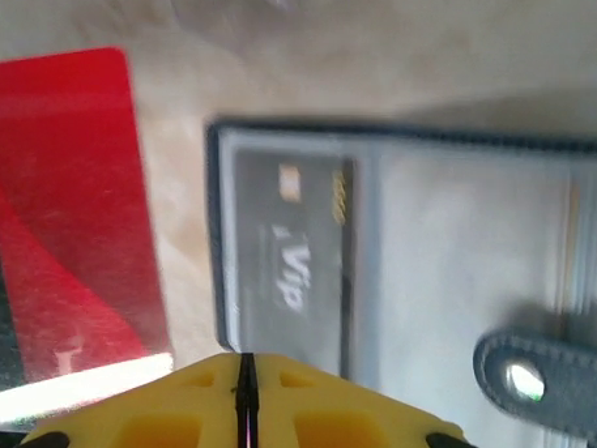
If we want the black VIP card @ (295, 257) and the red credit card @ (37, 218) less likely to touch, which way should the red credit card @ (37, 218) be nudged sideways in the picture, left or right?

Left

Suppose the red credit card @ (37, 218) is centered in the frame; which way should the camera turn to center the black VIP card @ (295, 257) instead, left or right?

Right

